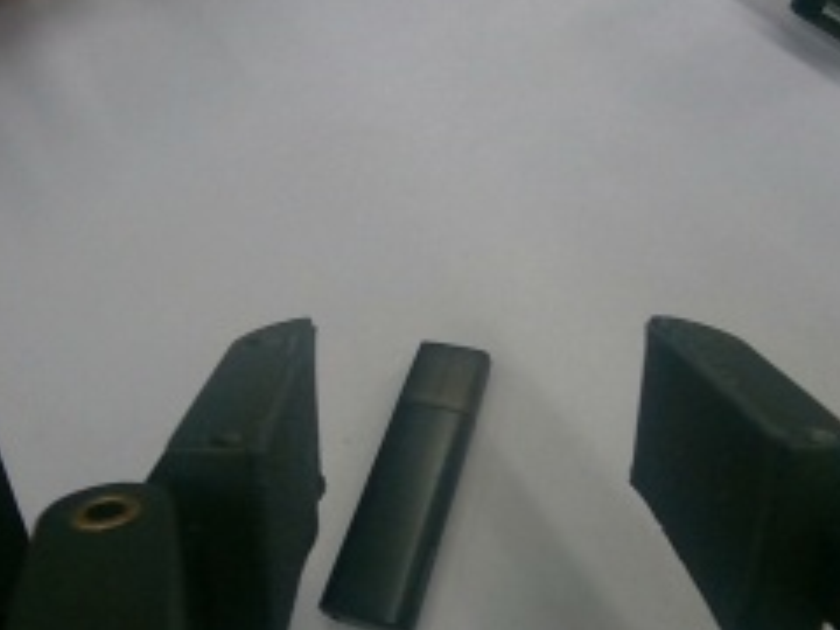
What does the stick at (411, 488) measure lengthwise (millimeters)? 60 mm
For a two-finger grasp, how wide is the stick at (411, 488) (millimeters)? 16 mm
